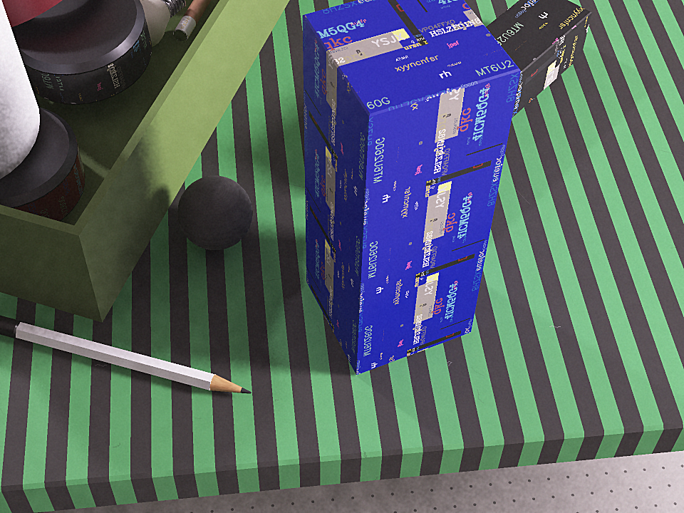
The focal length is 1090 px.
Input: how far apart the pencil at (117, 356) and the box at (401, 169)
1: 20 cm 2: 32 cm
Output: 1
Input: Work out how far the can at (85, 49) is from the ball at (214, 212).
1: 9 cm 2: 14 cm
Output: 2
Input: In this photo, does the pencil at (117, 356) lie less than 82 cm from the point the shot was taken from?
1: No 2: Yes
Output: 2
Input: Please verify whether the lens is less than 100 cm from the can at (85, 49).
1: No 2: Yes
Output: 2
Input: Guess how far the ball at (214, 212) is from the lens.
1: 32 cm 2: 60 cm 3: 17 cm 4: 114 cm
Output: 2
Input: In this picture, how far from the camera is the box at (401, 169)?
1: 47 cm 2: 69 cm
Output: 1
